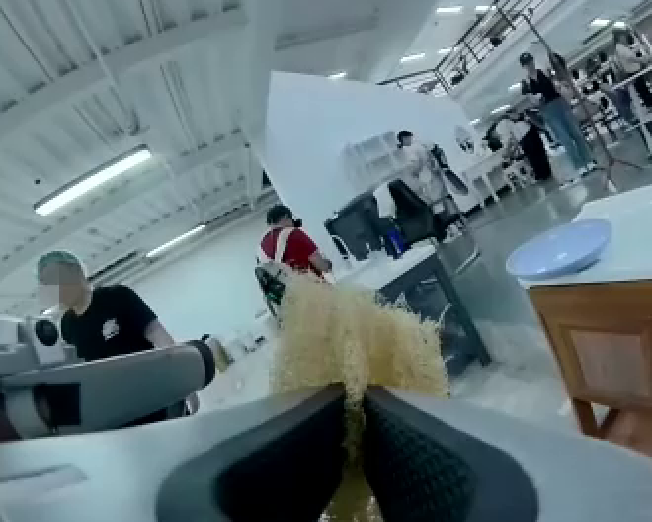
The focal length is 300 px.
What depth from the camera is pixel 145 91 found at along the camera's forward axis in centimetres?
196.9

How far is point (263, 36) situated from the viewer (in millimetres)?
1783

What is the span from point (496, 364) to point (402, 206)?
1480 millimetres

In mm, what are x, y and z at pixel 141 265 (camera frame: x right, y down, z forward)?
(-3151, 113, 4742)

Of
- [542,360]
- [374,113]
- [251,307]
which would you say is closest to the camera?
[542,360]

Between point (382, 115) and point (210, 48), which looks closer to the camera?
point (210, 48)

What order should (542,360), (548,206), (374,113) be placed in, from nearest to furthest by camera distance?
(542,360), (548,206), (374,113)

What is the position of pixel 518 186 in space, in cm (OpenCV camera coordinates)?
(298.3, -113.4, 400.1)

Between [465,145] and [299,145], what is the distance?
2924mm

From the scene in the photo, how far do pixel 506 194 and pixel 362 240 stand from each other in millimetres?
2816

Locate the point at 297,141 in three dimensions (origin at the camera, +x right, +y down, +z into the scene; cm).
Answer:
(-36.2, -144.0, 344.9)

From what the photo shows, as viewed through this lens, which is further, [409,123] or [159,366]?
[409,123]

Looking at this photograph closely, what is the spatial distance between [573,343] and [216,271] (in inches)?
204.38

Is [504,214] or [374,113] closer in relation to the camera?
[504,214]

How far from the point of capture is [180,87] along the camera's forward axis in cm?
215.2

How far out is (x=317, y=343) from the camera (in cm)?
11.7

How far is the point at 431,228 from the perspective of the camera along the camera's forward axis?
232.1 centimetres

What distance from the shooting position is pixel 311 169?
3.472 m

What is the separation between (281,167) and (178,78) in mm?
1502

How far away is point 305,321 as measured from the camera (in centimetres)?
12.0

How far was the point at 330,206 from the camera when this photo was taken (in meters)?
3.486

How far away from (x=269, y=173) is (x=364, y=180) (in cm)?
123.3

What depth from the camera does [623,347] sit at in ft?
1.328
